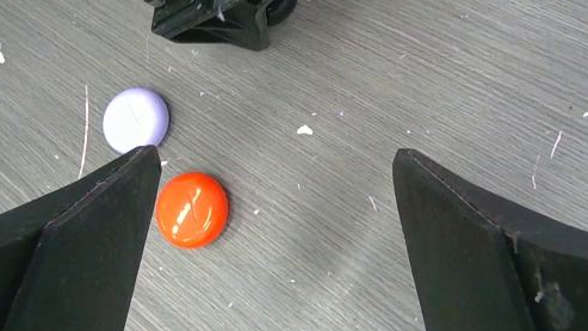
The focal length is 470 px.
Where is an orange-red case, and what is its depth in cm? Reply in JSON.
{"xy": [192, 209], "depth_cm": 30.0}
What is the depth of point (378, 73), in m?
0.314
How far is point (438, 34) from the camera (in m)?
0.310
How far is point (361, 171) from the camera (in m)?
0.300
